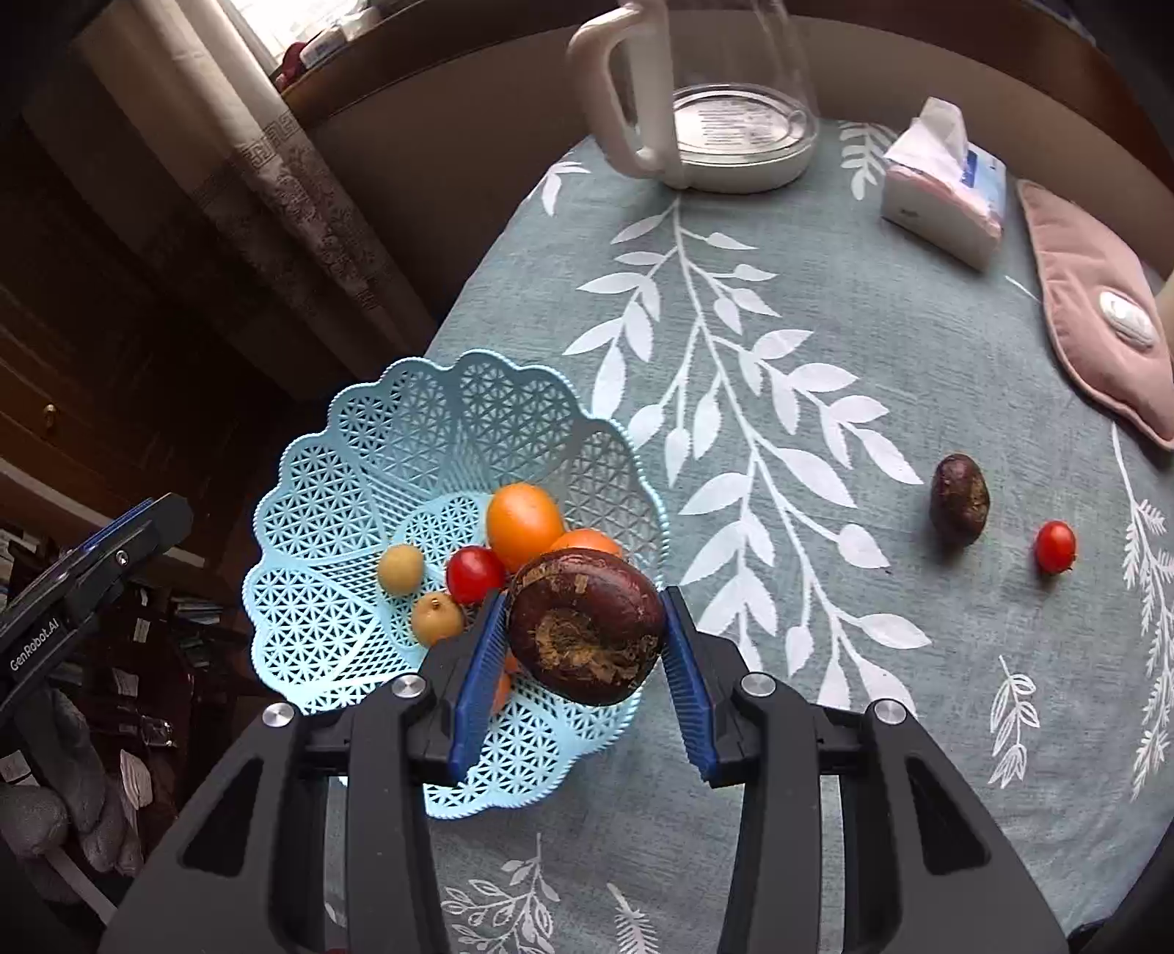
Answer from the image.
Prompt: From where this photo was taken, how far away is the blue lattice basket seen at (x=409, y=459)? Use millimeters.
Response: 243 millimeters

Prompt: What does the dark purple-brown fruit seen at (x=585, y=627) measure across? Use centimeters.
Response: 4.0 centimeters

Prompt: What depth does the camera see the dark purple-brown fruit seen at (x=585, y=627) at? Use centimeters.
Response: 10.2 centimeters

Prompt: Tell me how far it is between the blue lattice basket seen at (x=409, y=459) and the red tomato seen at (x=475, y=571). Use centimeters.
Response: 8.3 centimeters

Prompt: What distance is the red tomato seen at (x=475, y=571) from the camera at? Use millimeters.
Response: 204 millimeters

